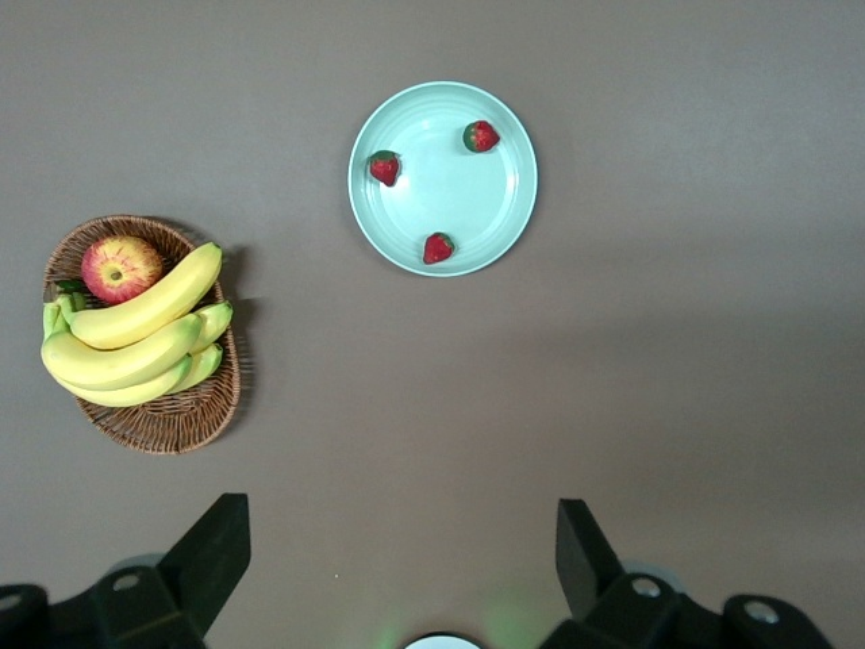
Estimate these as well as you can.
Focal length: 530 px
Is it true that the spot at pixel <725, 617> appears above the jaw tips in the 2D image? no
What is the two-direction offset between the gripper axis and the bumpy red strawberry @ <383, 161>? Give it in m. left 0.045 m; up 0.202 m
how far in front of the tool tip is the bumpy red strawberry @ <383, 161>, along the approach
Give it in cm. 39.1 cm
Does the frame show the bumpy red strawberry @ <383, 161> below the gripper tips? no
